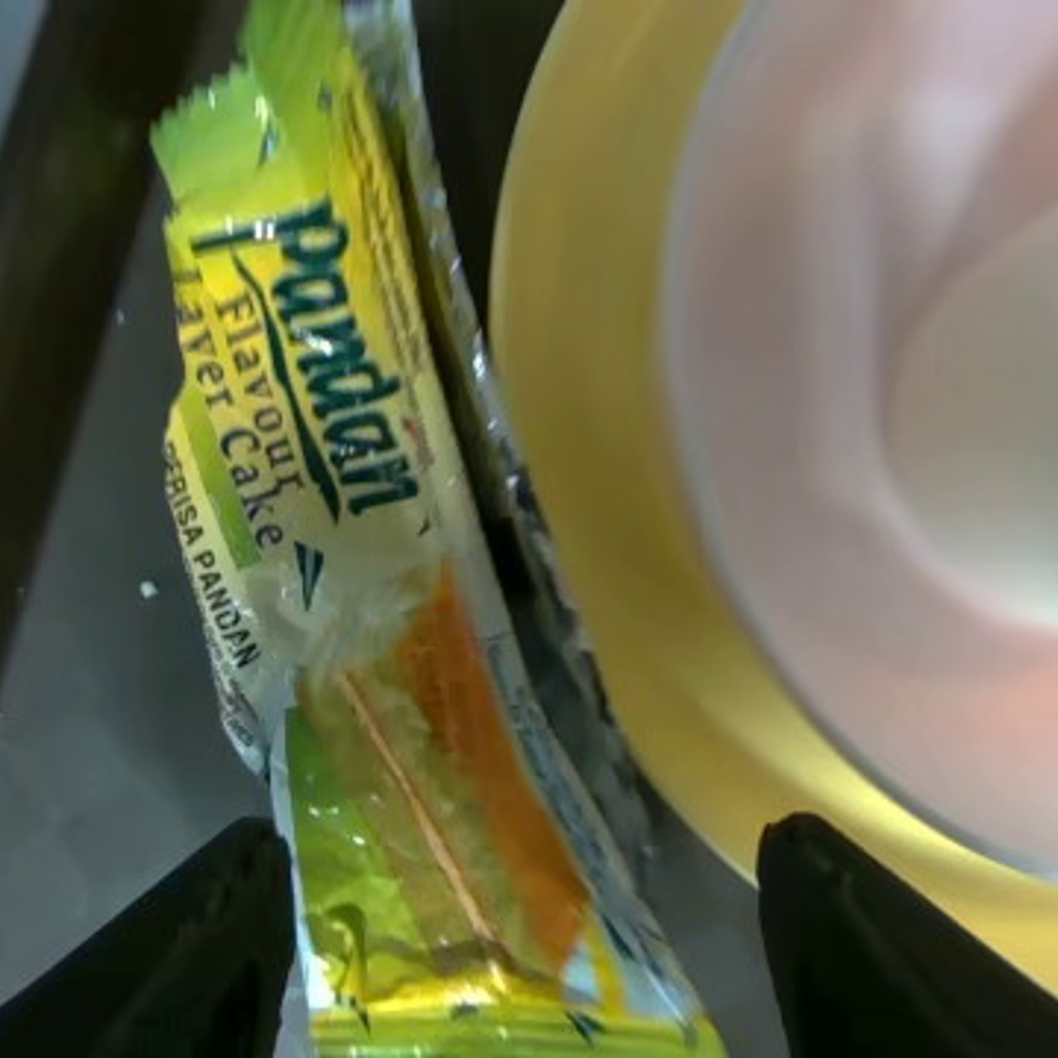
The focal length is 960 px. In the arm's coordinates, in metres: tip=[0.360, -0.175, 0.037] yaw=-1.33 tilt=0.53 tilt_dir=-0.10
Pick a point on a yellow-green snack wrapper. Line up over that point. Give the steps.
Yellow-green snack wrapper: pixel (483, 950)
Spot straight below the gripper: (479, 817)
Offset right in the image ≈ 0.001 m
Offset up in the image ≈ -0.017 m
Image right, in the arm's axes = (cos(yaw), sin(yaw)) = (cos(-1.33), sin(-1.33)) = (0.238, -0.971)
Image up, in the arm's axes = (-sin(yaw), cos(yaw)) = (0.971, 0.238)
Move = offset right × image right + offset up × image up = 0.001 × (0.238, -0.971) + (-0.017) × (0.971, 0.238) = (-0.016, -0.005) m
New position = tip + move = (0.360, -0.175) + (-0.016, -0.005) = (0.344, -0.180) m
Length of the move = √((-0.016)² + (-0.005)²) = 0.017 m
Lined up before moving (within 0.02 m)? 0.017 < 0.02, so yes
